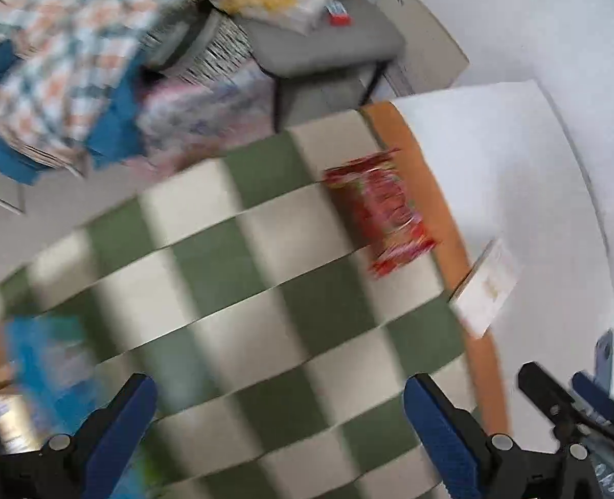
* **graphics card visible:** 0
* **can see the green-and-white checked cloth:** 1
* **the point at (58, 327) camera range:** 19 centimetres
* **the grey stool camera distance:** 65 centimetres
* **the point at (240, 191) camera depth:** 28 centimetres
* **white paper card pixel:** (489, 291)
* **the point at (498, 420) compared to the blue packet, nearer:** the blue packet
